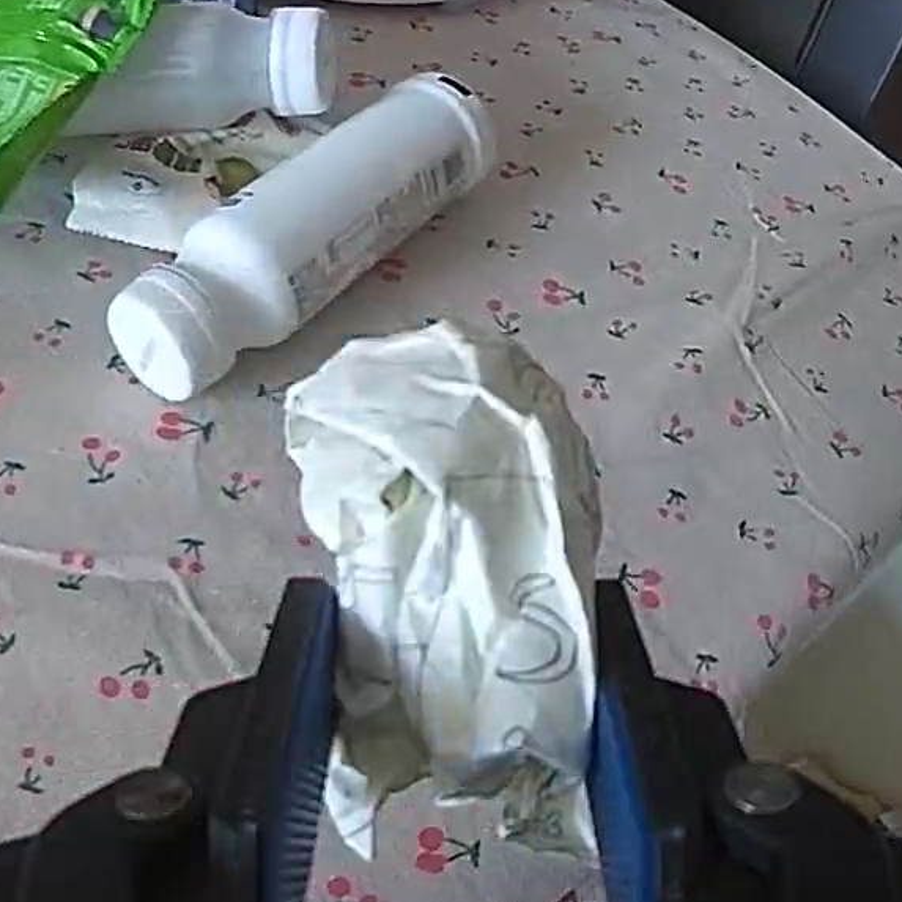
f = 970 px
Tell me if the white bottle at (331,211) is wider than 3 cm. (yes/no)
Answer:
Yes.
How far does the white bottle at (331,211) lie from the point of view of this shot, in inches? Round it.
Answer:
12
